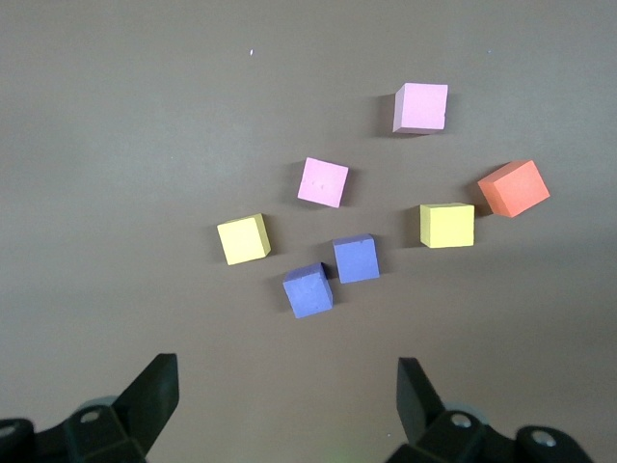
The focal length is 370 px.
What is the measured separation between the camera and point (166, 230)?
0.619 m

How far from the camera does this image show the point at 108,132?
597mm

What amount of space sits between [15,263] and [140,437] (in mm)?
702

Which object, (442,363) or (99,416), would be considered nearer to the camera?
(99,416)

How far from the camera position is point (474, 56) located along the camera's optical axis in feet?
1.845

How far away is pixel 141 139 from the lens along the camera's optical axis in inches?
23.50

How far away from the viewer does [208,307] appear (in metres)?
0.638

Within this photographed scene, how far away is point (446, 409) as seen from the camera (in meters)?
0.105

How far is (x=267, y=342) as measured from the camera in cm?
64.5

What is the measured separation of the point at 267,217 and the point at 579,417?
64.2 centimetres

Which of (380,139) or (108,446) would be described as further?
(380,139)

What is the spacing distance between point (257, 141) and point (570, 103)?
0.486 meters

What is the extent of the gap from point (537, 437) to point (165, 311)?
25.01 inches

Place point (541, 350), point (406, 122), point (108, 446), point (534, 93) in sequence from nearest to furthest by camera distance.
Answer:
point (108, 446) < point (406, 122) < point (534, 93) < point (541, 350)

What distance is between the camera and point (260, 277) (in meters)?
0.627

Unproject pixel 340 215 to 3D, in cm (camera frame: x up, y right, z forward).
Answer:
(3.2, 4.7, 60.7)

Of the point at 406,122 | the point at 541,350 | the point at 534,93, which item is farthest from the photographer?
the point at 541,350

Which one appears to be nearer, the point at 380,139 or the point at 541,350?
the point at 380,139

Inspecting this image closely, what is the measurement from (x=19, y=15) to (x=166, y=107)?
25.8cm

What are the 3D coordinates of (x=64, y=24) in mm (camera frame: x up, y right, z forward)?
(326, -383, 574)

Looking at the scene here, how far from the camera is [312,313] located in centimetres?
57.4

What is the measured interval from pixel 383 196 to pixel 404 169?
54 millimetres

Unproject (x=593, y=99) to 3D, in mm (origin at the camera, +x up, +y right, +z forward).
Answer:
(207, 431, 566)
